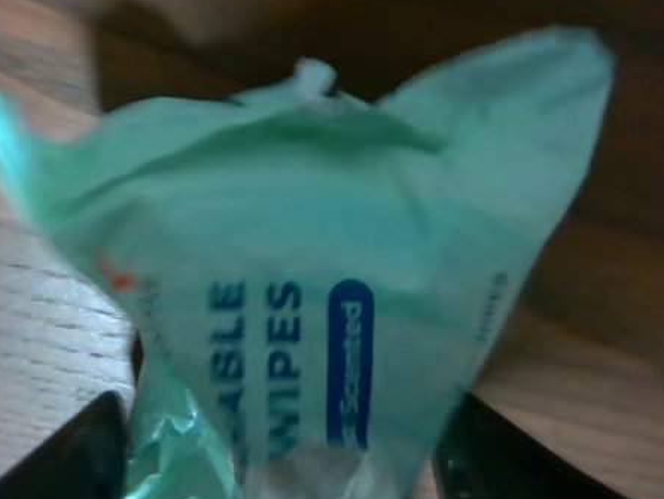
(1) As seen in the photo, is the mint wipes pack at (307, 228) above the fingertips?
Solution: yes
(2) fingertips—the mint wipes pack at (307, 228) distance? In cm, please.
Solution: 4.4
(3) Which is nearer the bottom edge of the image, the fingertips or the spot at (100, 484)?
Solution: the spot at (100, 484)
